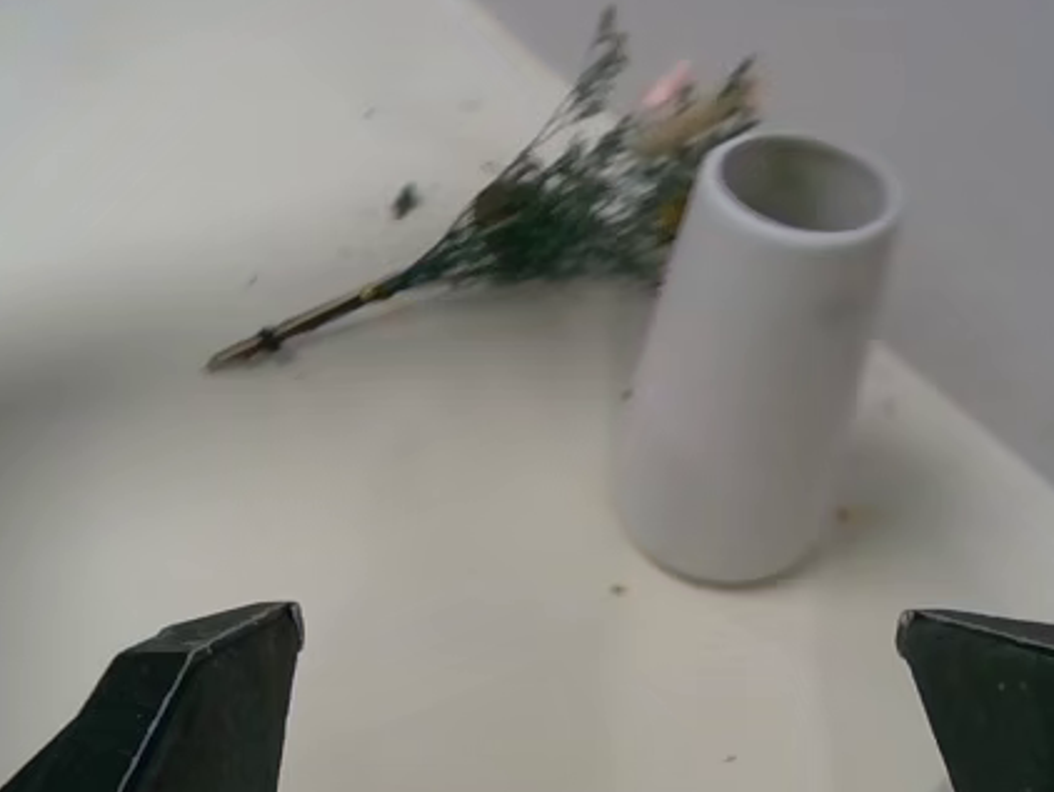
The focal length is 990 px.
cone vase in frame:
Yes
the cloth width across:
Can't see any cloth
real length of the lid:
Lid not visible
